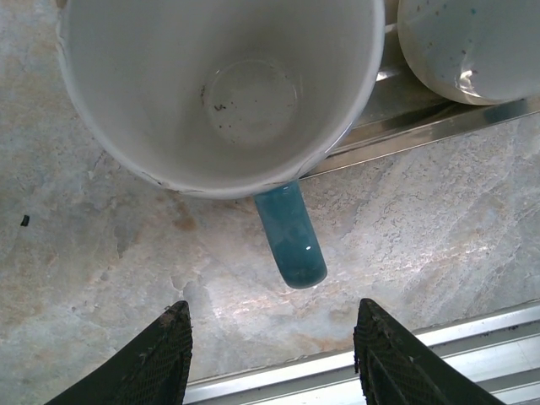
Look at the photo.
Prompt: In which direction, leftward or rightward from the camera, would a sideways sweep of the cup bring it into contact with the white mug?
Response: Rightward.

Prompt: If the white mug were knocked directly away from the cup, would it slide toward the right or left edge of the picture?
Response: Right.

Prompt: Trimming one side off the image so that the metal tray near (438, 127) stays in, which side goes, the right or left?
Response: Left.

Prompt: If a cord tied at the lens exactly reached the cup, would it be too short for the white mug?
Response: No.

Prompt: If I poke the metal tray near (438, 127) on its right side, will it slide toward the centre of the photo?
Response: Yes.

